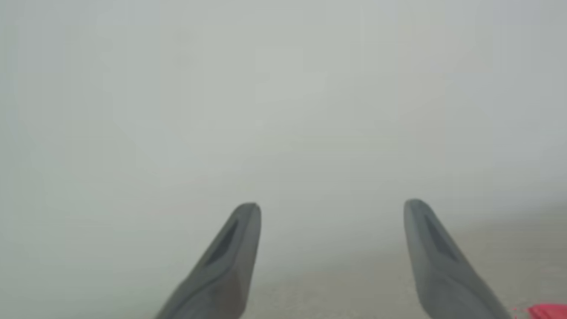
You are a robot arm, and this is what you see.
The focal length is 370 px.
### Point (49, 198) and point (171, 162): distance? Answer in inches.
~6.7 inches

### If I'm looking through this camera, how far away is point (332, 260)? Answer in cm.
~61.0 centimetres

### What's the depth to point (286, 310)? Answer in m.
~0.366 metres

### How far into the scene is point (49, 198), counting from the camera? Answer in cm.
~54.8 centimetres

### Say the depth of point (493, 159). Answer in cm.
~59.1 centimetres

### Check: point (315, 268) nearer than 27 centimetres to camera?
no

